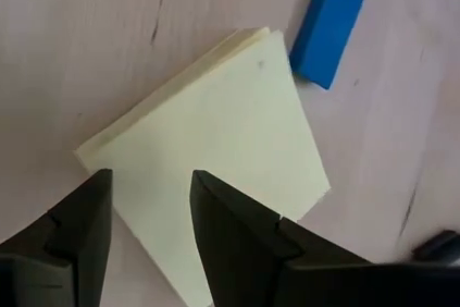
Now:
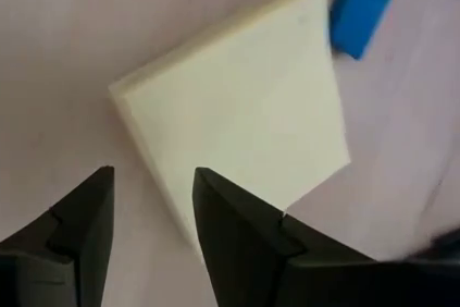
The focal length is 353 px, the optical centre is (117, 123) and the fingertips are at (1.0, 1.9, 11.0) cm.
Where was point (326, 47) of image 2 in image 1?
[291, 85]
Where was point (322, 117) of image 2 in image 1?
[298, 153]
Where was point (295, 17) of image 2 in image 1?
[254, 62]
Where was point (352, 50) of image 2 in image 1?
[321, 81]
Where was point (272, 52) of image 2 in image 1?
[242, 96]
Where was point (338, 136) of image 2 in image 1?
[317, 165]
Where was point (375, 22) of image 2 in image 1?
[341, 52]
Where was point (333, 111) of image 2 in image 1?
[308, 147]
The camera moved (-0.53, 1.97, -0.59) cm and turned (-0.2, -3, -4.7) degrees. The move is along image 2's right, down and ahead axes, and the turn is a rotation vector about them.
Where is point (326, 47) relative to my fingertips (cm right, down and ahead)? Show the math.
Same point in image 1: (291, 85)
Lens distortion: small
Without the rotation = (291, 85) rotated by (0.2, 3, 4.7) degrees = (317, 98)
Disparity in y = 98 - 47 = 51 px
Pixels from centre = 98 - 123 = -25 px
Depth = (focal length * move down - pixels from centre * move ahead) / disparity = (353 * 1.97 - (-25) * (-0.59)) / 51 = (695.41 - 14.75) / 51 = 680.66 / 51 = 13.3 cm
Right of the camera = (x - centre x) * depth / focal length = (326 - 117) * 13.3 / 353 = 7.9 cm
Down from the camera = (y - centre y) * depth / focal length = (47 - 123) * 13.3 / 353 = -2.9 cm
From the fingertips = (right, down, depth) - fingertips = (7.9, -2.9, 13.3) - (1.0, 1.9, 11.0) = (6.9, -4.8, 2.3) cm
Would the fingertips close on that exact spot? no
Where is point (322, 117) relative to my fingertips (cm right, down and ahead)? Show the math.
Same point in image 1: (298, 153)
Lens distortion: small
Without the rotation = (298, 153) rotated by (0.2, 3, 4.7) degrees = (319, 169)
Disparity in y = 169 - 117 = 52 px
Pixels from centre = 169 - 123 = 46 px
Depth = (focal length * move down - pixels from centre * move ahead) / disparity = (353 * 1.97 - 46 * (-0.59)) / 52 = (695.41 - (-27.14)) / 52 = 722.55 / 52 = 13.9 cm
Right of the camera = (x - centre x) * depth / focal length = (322 - 117) * 13.9 / 353 = 8.1 cm
Down from the camera = (y - centre y) * depth / focal length = (117 - 123) * 13.9 / 353 = -0.2 cm
From the fingertips = (right, down, depth) - fingertips = (8.1, -0.2, 13.9) - (1.0, 1.9, 11.0) = (7.1, -2.1, 2.9) cm
Would the fingertips close on that exact spot? no
